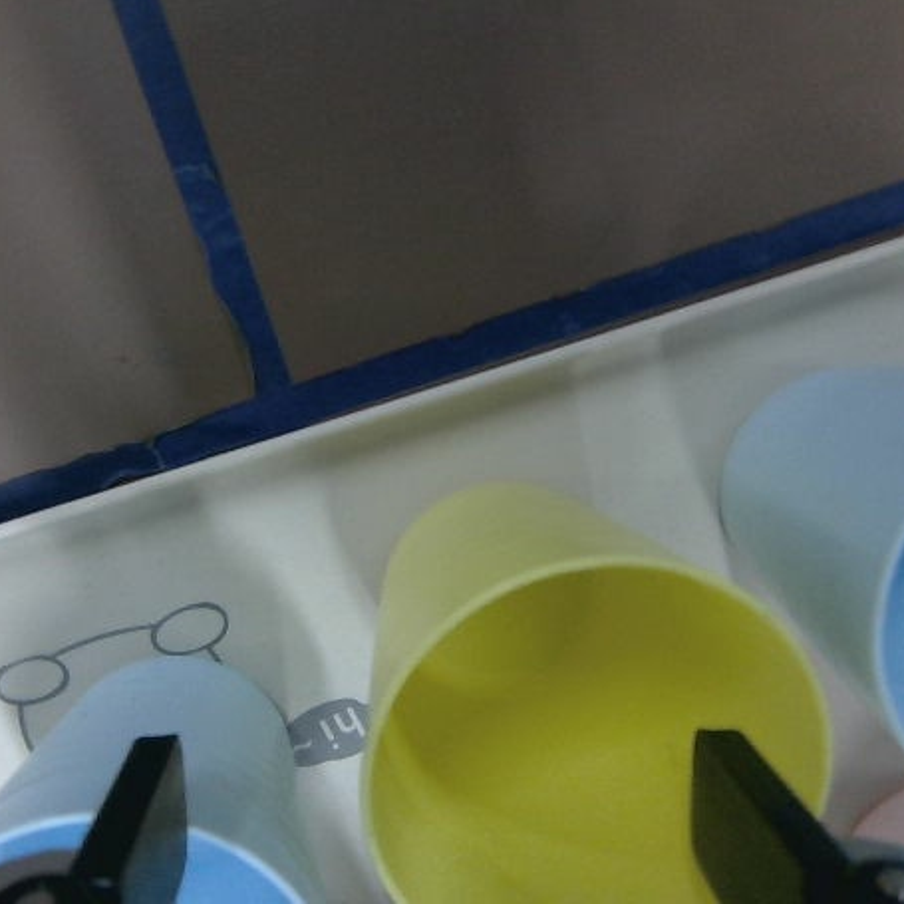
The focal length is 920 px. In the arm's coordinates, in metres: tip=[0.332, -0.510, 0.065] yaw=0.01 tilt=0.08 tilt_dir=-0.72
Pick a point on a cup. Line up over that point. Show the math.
Cup: pixel (553, 654)
Spot straight below the gripper: (400, 619)
Offset right in the picture ≈ 0.036 m
Offset up in the picture ≈ -0.006 m
Picture right, in the arm's axes = (cos(yaw), sin(yaw)) = (cos(0.01), sin(0.01)) = (1.000, 0.010)
Picture up, in the arm's axes = (-sin(yaw), cos(yaw)) = (-0.010, 1.000)
Move = offset right × picture right + offset up × picture up = 0.036 × (1.000, 0.010) + (-0.006) × (-0.010, 1.000) = (0.036, -0.006) m
New position = tip + move = (0.332, -0.510) + (0.036, -0.006) = (0.368, -0.516) m
Distance to move = √(0.036² + (-0.006)²) = 0.036 m
Lined up before the move (within 0.02 m)? 0.036 ≥ 0.02, so no
